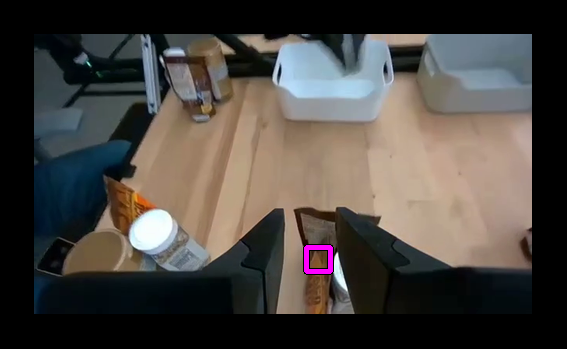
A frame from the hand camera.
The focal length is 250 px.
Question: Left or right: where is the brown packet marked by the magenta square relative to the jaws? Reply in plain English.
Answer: Going by the photo, right.

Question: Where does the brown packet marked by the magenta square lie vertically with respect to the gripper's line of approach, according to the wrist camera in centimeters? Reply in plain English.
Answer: 10.1 cm down in the tool frame.

